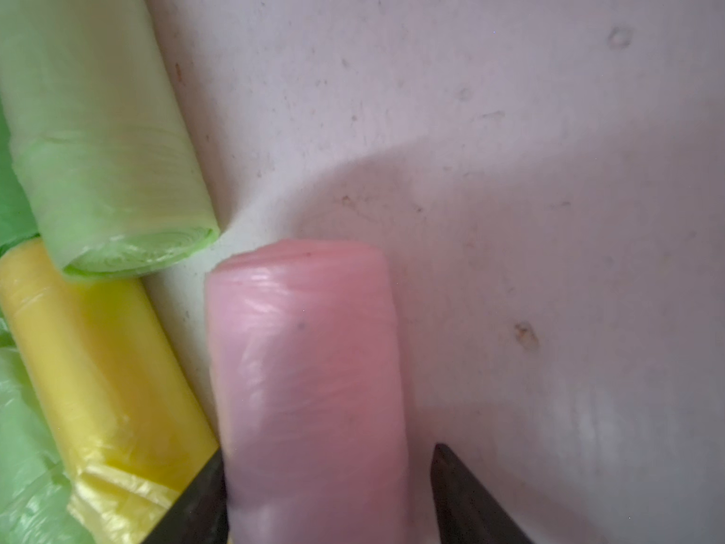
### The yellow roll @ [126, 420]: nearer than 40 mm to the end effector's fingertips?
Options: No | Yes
No

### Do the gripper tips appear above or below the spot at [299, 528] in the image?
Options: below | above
above

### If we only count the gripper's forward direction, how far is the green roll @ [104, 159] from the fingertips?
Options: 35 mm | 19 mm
35 mm

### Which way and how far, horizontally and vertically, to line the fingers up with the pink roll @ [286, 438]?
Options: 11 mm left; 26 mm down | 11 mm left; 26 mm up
11 mm left; 26 mm up

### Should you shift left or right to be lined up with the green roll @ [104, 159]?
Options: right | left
left

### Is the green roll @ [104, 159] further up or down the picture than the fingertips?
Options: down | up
up

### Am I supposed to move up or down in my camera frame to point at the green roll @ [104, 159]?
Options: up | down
up

